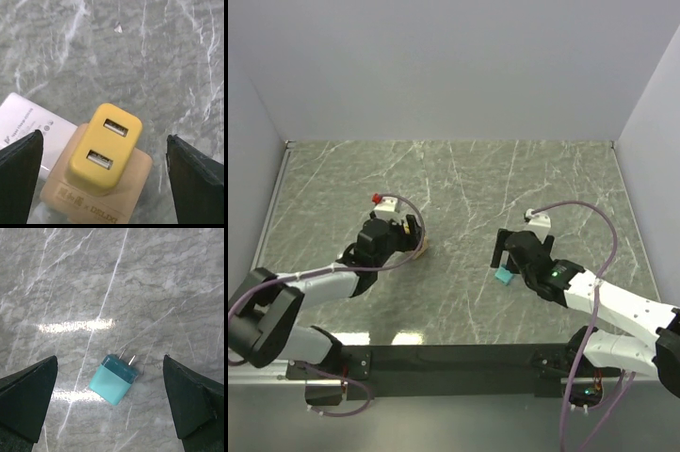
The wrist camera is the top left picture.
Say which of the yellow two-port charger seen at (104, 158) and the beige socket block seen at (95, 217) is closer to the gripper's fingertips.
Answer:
the yellow two-port charger
